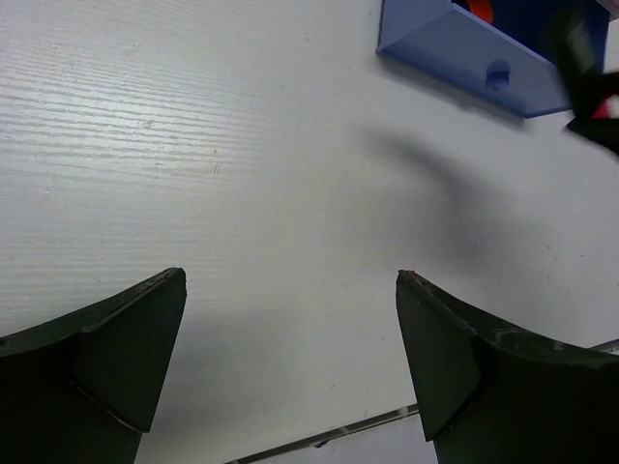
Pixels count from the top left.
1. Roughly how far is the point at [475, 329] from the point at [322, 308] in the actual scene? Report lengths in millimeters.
214 mm
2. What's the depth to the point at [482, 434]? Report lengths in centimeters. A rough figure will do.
8 cm
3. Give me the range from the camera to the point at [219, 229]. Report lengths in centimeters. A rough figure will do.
25 cm
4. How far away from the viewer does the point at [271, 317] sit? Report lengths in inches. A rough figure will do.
11 in
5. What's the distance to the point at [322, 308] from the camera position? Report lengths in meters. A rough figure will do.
0.30 m
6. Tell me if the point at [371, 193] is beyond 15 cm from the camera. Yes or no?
Yes
